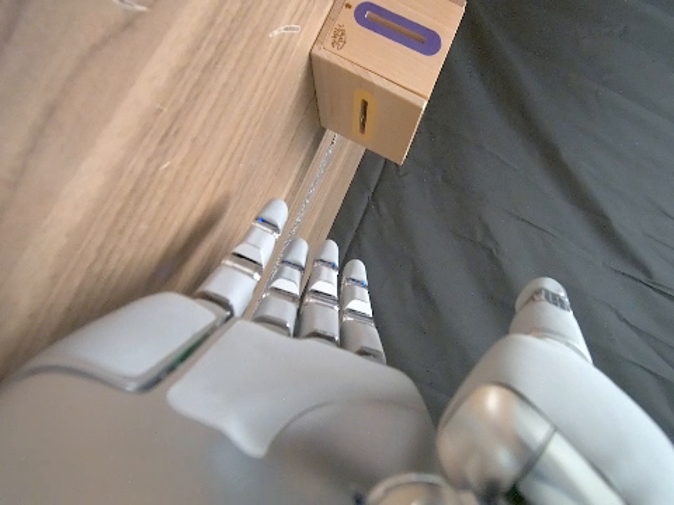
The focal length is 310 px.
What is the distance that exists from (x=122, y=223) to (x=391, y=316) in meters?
0.540

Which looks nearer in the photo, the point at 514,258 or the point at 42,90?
the point at 42,90

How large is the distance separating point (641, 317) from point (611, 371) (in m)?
0.130

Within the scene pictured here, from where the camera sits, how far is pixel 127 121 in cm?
11.4

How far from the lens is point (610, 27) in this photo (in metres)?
0.747

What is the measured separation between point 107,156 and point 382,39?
19.3cm

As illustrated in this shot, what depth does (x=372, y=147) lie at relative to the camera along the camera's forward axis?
29.9cm

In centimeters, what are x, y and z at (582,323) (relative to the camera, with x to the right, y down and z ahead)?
(51.4, 13.7, 61.2)

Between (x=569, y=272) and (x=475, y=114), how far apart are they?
39.0 cm

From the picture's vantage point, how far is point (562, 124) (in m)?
0.707

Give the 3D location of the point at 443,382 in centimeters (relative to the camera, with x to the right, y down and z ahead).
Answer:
(21.0, 23.6, 59.2)

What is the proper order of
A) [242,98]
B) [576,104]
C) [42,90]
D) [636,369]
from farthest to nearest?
[576,104]
[636,369]
[242,98]
[42,90]

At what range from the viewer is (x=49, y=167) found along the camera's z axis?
9.7 centimetres

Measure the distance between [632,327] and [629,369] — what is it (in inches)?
3.20

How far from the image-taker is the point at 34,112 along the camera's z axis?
88 mm

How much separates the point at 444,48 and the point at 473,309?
508 millimetres

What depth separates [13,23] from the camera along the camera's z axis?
0.256 feet

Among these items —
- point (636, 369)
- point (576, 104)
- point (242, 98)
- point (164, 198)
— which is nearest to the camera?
point (164, 198)

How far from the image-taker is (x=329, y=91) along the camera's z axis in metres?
0.256

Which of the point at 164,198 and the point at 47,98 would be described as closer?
the point at 47,98

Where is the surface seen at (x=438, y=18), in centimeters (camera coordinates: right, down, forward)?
(7.4, -15.6, 22.6)

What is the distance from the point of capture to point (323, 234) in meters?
0.589

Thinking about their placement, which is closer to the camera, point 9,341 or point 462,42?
point 9,341
